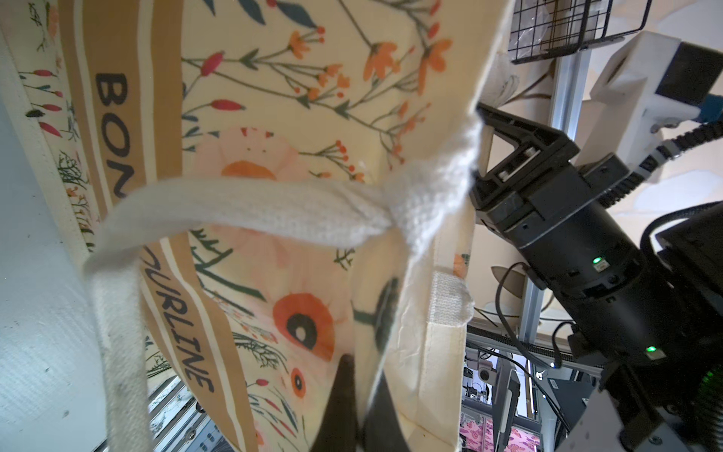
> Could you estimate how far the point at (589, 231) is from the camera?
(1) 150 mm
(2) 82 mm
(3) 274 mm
(1)
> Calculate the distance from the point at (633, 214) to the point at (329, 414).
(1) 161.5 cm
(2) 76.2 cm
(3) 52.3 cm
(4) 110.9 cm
(3)
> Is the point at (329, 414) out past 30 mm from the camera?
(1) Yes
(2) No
(1)
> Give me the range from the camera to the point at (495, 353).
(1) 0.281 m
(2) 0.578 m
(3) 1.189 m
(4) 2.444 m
(2)
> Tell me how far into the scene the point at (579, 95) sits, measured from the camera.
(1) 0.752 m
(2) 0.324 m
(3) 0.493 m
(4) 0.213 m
(2)
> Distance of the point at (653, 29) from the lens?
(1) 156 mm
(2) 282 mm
(2)
